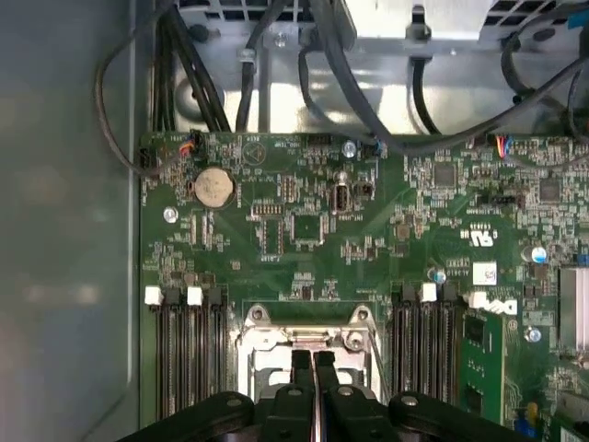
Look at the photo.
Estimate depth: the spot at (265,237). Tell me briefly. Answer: Approximately 19 centimetres.
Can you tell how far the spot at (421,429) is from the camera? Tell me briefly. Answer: Looks like 10 centimetres.
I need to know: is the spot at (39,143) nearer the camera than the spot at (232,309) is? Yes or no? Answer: Yes
